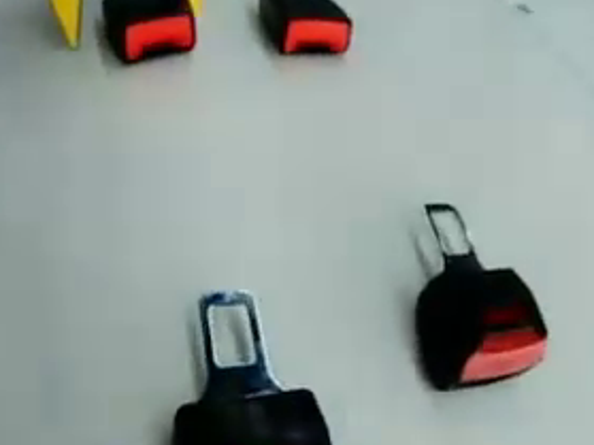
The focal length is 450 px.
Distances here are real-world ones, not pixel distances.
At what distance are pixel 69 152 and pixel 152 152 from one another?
0.043 m

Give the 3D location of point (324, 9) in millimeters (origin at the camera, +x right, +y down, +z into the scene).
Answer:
(23, -144, 280)

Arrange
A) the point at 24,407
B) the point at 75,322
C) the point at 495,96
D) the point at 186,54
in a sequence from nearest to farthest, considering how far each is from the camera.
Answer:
the point at 24,407
the point at 75,322
the point at 186,54
the point at 495,96

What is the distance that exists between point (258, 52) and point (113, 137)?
0.120 metres

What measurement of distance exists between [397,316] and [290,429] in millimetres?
78

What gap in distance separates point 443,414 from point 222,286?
0.105m

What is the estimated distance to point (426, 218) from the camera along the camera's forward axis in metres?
0.224

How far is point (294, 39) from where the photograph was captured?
10.78 inches

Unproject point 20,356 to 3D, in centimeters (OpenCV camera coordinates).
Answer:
(-10.3, 5.0, 14.1)

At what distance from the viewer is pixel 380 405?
16.1 centimetres

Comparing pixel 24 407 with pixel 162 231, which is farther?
pixel 162 231

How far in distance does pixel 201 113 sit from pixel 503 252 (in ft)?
0.584

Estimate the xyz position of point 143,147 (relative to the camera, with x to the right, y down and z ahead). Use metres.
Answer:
(-0.076, -0.039, 0.215)

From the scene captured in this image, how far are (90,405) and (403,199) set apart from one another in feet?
0.570

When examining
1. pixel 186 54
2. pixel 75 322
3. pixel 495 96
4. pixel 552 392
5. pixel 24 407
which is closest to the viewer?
pixel 24 407

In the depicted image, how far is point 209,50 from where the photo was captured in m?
0.278

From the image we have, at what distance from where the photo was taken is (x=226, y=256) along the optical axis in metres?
0.186

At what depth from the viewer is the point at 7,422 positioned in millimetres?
125

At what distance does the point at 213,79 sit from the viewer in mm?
257

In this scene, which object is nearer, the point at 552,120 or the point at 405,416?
the point at 405,416

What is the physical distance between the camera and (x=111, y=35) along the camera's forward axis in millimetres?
251

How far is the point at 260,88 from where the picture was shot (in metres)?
0.260

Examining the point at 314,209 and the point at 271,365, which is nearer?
the point at 271,365
